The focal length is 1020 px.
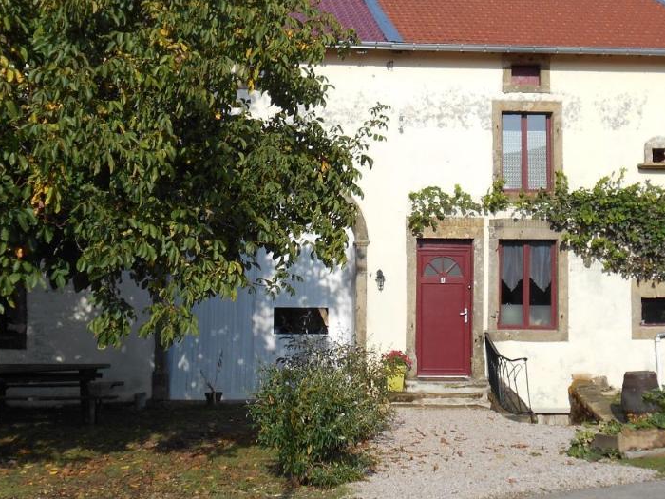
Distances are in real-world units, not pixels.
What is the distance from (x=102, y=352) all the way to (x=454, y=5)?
28.3 feet

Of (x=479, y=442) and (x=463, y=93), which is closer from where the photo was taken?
(x=479, y=442)

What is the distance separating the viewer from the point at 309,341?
1549 cm

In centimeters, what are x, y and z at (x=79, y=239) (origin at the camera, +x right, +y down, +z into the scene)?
(-238, -10, 972)

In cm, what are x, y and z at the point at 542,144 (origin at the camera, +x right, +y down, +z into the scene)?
(356, -177, 1707)

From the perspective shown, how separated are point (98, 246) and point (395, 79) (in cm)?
901

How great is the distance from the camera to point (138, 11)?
981 centimetres

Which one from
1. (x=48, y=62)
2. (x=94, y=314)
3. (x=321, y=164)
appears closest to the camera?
(x=48, y=62)

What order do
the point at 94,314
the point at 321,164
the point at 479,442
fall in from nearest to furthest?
1. the point at 321,164
2. the point at 479,442
3. the point at 94,314

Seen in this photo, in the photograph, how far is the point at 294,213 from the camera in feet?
35.2

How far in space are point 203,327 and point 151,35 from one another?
27.2 feet

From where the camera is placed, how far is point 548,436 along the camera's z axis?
13230mm

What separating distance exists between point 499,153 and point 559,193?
1.19 meters

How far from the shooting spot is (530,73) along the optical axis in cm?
1717

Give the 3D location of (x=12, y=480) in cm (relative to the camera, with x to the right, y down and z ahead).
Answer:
(-323, 233, 1066)

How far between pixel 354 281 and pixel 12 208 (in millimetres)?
8635

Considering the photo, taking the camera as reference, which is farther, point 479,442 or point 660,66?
point 660,66

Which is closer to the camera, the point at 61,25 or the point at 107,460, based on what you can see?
the point at 61,25

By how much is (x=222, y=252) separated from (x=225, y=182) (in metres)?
0.68

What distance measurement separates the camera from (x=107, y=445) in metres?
12.6

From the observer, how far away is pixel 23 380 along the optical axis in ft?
45.5

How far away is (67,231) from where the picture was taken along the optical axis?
9494 millimetres

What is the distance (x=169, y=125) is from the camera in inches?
345
